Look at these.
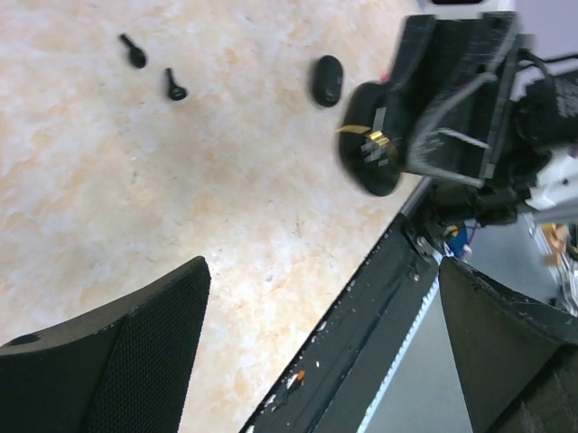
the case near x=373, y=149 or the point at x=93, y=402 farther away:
the case near x=373, y=149
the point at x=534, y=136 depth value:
28.2 cm
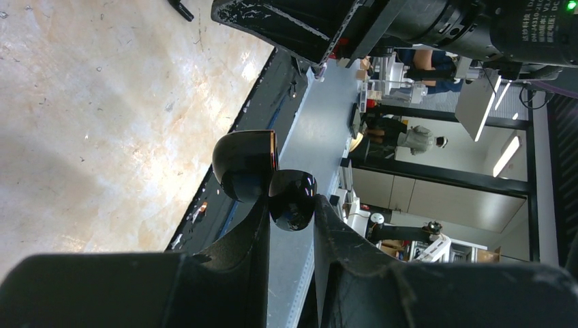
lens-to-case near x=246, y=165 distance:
13.1 cm
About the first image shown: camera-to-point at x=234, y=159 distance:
39.4 cm
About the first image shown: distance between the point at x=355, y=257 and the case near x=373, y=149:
33.0 cm
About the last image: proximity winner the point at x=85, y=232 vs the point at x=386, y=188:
the point at x=85, y=232
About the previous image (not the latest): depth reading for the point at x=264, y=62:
43.6 cm
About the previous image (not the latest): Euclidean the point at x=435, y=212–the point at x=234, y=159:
32.5 cm
